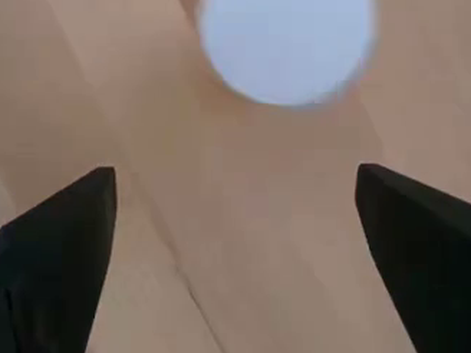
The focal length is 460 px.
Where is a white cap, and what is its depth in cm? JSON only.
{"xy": [287, 6], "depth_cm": 12.8}
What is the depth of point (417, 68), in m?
0.20
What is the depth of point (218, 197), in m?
0.20
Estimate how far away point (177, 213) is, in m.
0.20
